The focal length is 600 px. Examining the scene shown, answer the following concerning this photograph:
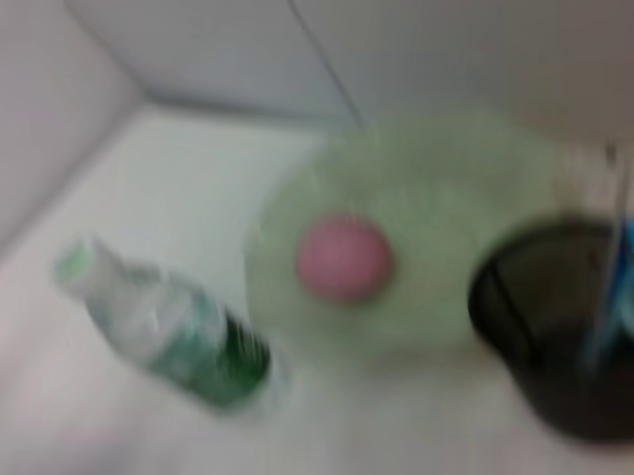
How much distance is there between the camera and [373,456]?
0.351 m

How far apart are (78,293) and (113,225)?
38.1 cm

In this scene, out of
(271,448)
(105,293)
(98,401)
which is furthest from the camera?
(98,401)

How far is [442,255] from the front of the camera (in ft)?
1.361

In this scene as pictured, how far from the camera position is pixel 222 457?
0.400m

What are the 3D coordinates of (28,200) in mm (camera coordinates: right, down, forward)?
(-357, -46, 732)

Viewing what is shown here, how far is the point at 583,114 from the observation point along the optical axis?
375 mm

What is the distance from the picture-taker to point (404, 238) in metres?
0.440

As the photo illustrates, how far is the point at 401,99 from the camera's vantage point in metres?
0.461

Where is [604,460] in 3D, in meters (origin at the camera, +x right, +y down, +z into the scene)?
(0.137, 0.108, 0.295)

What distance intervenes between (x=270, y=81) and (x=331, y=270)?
24.5 cm

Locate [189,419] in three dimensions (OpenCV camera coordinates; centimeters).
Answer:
(-9.6, 13.0, 43.3)

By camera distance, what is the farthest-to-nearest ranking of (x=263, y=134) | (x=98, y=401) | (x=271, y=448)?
(x=263, y=134), (x=98, y=401), (x=271, y=448)

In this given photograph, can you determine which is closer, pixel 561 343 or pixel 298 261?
pixel 561 343

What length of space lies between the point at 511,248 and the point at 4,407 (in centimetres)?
47.8

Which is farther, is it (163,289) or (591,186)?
(591,186)

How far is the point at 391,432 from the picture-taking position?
35.5 centimetres

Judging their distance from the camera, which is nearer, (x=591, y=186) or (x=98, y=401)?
(x=591, y=186)

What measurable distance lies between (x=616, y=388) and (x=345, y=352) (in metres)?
0.195

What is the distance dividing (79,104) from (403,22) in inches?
19.64

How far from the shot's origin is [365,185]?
18.15 inches

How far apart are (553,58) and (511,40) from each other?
26mm

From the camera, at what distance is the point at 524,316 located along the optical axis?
0.299 metres
